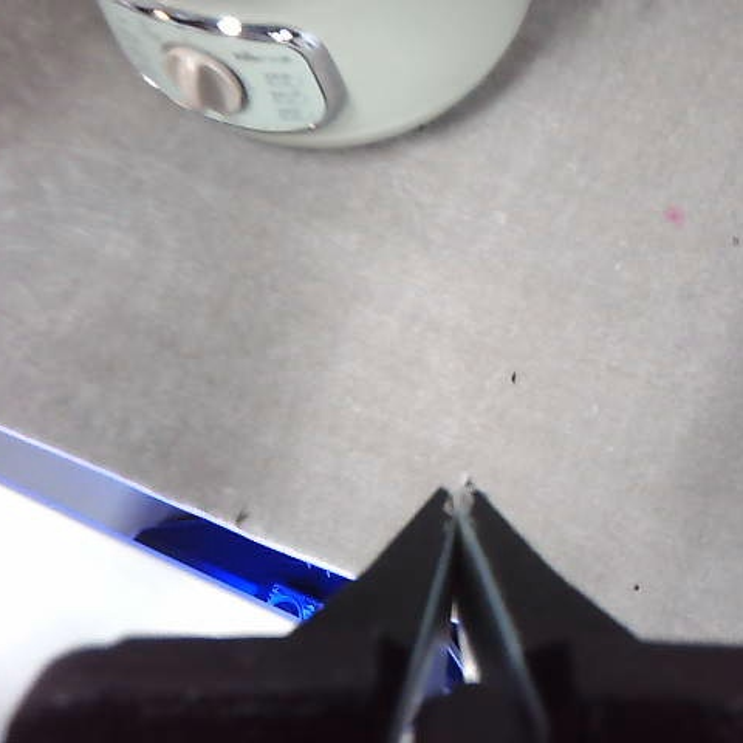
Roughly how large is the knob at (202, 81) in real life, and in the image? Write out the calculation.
Real span: about 3.8 cm
Endpoints: (166, 70), (245, 96)
Span in pixels = sqrt((245 - 166)^2 + (96 - 70)^2) = 83 px
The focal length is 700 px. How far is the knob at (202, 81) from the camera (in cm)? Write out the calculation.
Depth = focal length * real span / span in pixels = 700 * 3.8 / 83 = 32.0 cm
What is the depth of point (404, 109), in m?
0.375
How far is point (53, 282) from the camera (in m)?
0.406
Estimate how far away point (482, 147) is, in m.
0.417
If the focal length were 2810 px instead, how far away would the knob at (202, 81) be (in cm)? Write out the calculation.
Depth = focal length * real span / span in pixels = 2810 * 3.8 / 83 = 128.7 cm
